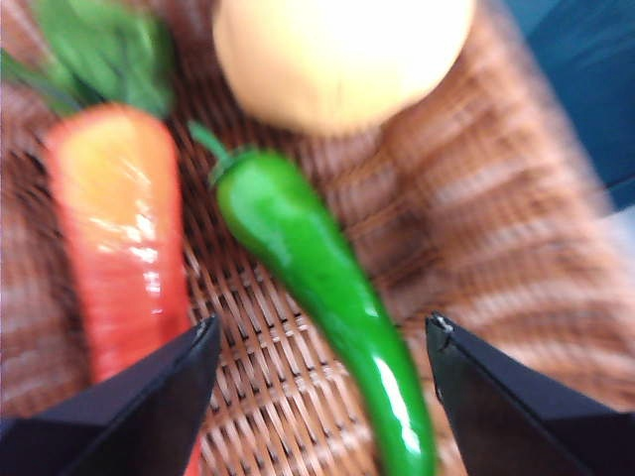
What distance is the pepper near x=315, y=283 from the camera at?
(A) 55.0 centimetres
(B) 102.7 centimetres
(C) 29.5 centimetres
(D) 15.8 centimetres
(D)
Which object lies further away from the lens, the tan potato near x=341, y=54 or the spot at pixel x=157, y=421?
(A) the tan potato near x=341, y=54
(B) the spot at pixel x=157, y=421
(A)
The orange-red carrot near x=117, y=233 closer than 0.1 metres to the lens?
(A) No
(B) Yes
(A)
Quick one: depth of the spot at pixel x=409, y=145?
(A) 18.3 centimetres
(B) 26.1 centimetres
(A)
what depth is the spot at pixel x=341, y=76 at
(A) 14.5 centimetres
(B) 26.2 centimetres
(A)
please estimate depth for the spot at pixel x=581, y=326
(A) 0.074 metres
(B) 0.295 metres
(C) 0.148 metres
(C)
